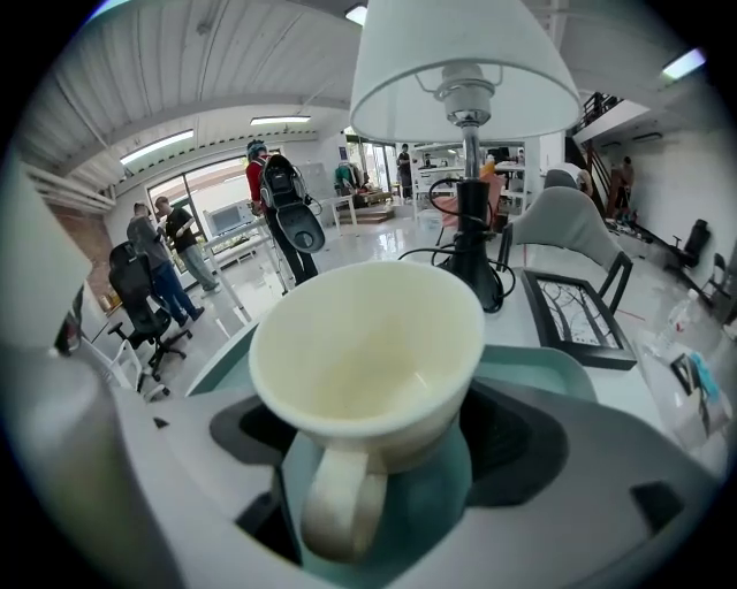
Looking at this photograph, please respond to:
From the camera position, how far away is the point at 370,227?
11.722 ft

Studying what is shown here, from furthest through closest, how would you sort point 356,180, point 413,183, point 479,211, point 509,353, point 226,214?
point 356,180 → point 413,183 → point 226,214 → point 479,211 → point 509,353

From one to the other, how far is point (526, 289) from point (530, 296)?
0.057 feet

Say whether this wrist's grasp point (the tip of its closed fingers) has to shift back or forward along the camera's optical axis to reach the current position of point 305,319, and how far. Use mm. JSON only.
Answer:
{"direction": "back", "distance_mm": 21}

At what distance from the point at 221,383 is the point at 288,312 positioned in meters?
0.16

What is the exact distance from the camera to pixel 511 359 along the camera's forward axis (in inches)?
4.62

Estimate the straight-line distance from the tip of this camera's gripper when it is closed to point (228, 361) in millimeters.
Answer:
170

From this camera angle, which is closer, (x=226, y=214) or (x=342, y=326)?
(x=342, y=326)

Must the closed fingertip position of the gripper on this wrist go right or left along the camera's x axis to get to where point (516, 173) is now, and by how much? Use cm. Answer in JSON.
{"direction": "right", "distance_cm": 223.1}

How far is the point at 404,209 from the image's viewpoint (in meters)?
3.85

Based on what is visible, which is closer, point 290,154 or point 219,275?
point 219,275

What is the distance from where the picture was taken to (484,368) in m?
0.12

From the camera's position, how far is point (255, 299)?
1.81m

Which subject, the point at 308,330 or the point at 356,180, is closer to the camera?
the point at 308,330

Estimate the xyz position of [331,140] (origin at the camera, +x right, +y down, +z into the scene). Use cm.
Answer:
(-116.1, -421.9, 383.8)

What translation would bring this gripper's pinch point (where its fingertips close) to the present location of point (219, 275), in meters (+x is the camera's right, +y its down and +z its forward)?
(-1.534, -0.230, 1.301)

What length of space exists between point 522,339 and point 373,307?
0.467 feet

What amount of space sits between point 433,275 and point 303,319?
0.222 feet

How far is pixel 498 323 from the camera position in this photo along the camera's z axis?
15.4cm

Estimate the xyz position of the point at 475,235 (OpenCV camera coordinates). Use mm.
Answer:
(110, -63, 167)

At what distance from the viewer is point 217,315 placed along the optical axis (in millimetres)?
1730

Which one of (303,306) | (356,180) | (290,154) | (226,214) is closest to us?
(303,306)

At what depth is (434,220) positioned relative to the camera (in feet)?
8.87

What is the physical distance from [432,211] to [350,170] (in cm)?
303.5

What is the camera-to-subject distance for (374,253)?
2.31 metres

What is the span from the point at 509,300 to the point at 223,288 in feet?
11.21

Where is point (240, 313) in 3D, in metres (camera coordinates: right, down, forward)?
(-1.511, 0.232, 1.692)
